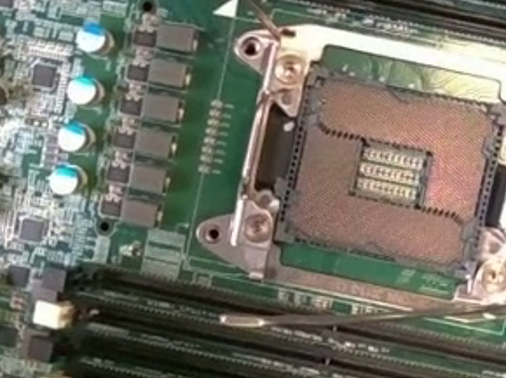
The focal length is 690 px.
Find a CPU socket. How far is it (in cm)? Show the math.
Position in the image: (433, 168)
Opposite edges: (367, 297), (420, 43)
Span in the image = sqrt((420 - 367)**2 + (297 - 43)**2) = 259 px
Real span ~ 7.7 cm
Depth = focal length * real span / span in the image = 690 * 7.7 / 259 = 20.5 cm
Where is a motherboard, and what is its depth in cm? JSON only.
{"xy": [487, 141], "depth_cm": 20.0}
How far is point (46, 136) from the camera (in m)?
0.207
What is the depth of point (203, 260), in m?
0.207
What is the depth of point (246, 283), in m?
0.207
